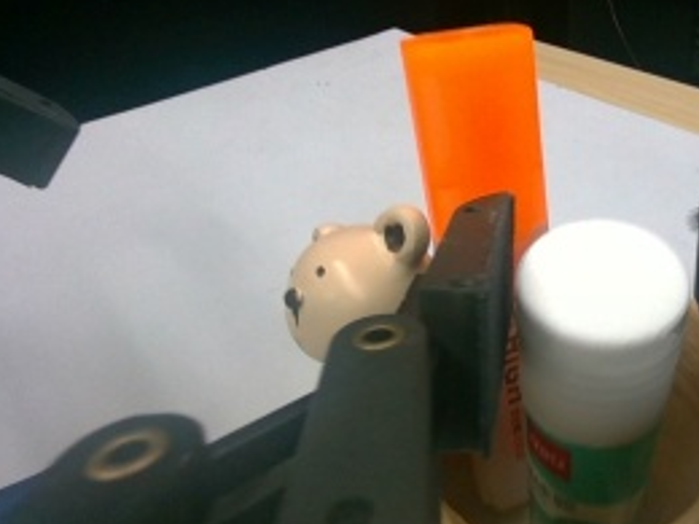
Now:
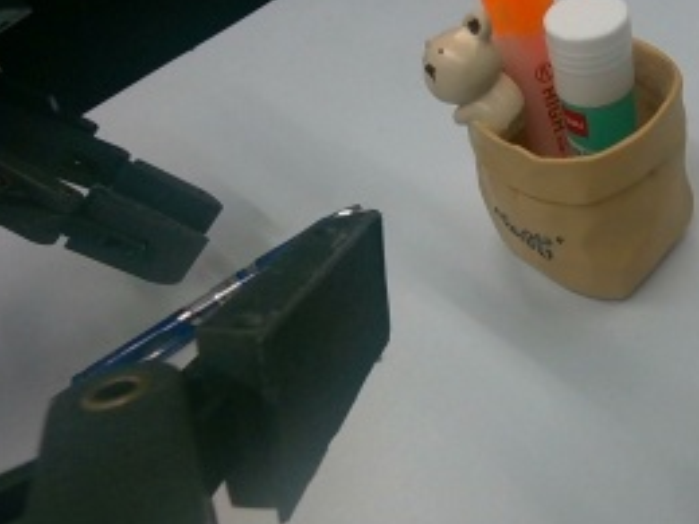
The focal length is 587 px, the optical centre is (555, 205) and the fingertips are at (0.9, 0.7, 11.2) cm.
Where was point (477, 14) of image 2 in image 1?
[404, 216]
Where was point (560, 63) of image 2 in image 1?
[547, 373]
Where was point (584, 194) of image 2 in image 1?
out of view
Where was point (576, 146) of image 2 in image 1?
[546, 485]
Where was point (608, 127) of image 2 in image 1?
[612, 481]
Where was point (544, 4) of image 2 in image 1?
[531, 223]
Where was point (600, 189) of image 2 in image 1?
out of view
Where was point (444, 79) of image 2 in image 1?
[317, 323]
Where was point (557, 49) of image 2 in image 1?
[545, 350]
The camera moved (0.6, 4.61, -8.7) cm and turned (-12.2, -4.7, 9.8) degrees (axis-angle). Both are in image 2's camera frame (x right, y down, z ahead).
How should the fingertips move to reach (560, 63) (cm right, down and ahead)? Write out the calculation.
In image 1: (547, 373)
Lens distortion: small
Corrected for the turn = (547, 373) rotated by (12.2, 4.7, -9.8) degrees = (612, 240)
Disparity in y = 240 - 63 = 177 px
Pixels from centre = 240 - 205 = 35 px
Depth = (focal length * move down - pixels from centre * move ahead) / disparity = (587 * 4.61 - 35 * (-8.7)) / 177 = (2706.07 - (-304.5)) / 177 = 3010.57 / 177 = 17.0 cm
Right of the camera = (x - centre x) * depth / focal length = (560 - 555) * 17.0 / 587 = 0.1 cm
Down from the camera = (y - centre y) * depth / focal length = (63 - 205) * 17.0 / 587 = -4.1 cm
Offset = (right, down, depth) - fingertips = (0.1, -4.1, 17.0) - (0.9, 0.7, 11.2) = (-0.8, -4.8, 5.8) cm
Is that point where the fingertips would close? no
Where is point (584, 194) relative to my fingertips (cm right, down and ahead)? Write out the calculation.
In image 1: out of view, so can't triangulate
Depth by eye: about 18.1 cm
Right of the camera = (x - centre x) * depth / focal length = (584 - 555) * 18.1 / 587 = 0.9 cm
Down from the camera = (y - centre y) * depth / focal length = (194 - 205) * 18.1 / 587 = -0.3 cm
Offset = (right, down, depth) - fingertips = (0.9, -0.3, 18.1) - (0.9, 0.7, 11.2) = (0.0, -1.0, 6.9) cm
Is that point where the fingertips would close? no
